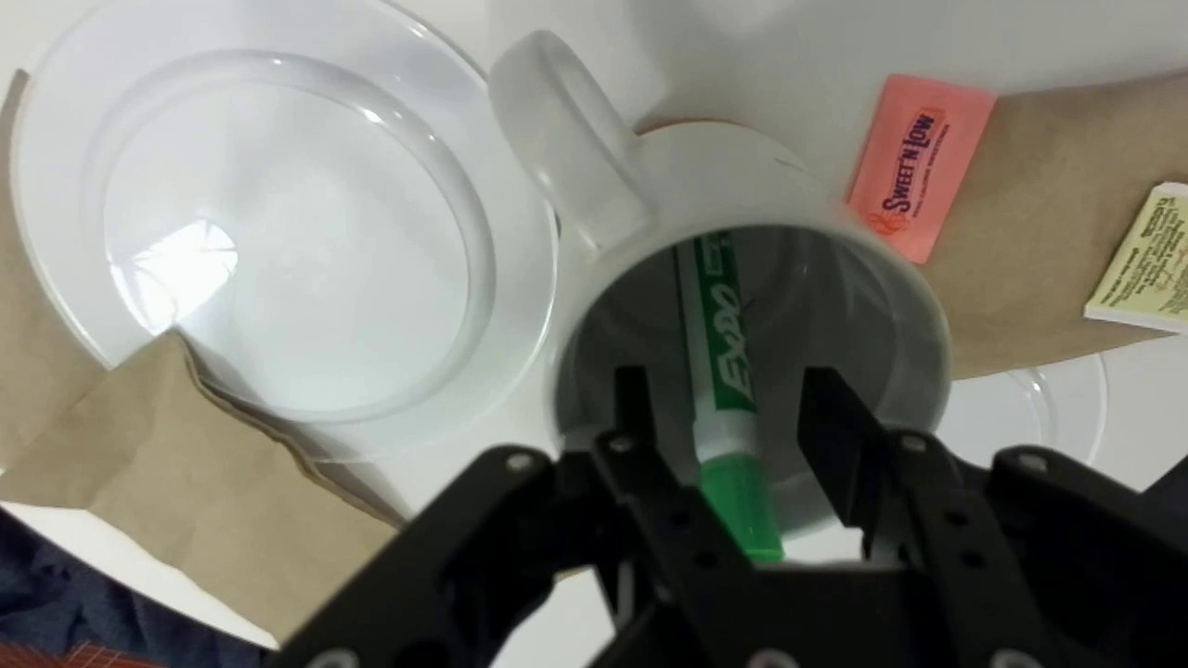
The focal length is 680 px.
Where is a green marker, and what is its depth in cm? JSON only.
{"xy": [727, 371], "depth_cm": 18.0}
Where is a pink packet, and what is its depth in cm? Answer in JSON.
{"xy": [919, 167], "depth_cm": 23.7}
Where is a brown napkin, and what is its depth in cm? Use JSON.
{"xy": [1039, 277], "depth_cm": 26.0}
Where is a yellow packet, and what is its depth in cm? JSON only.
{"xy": [1146, 261], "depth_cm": 25.6}
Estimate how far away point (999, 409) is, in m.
0.288
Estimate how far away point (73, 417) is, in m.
0.252
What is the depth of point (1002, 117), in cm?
23.2
